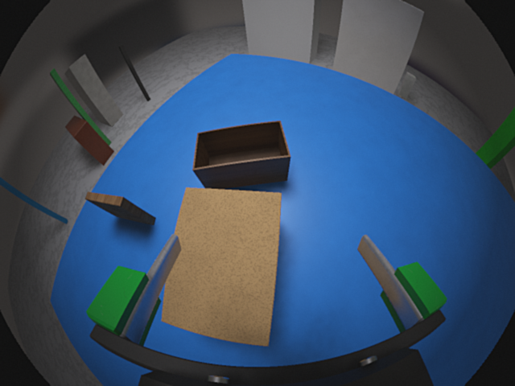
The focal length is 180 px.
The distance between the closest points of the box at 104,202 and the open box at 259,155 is 10.8 cm.
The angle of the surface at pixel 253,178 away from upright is 0 deg.
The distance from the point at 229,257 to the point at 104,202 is 21.5 cm.
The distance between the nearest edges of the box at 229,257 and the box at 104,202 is 10.2 cm.
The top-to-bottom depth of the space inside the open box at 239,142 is 6.4 cm.
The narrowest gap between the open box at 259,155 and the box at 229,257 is 4.0 cm.
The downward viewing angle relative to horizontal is 64 deg.
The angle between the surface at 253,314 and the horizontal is 0 deg.
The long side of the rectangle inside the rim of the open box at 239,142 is 13.3 cm.
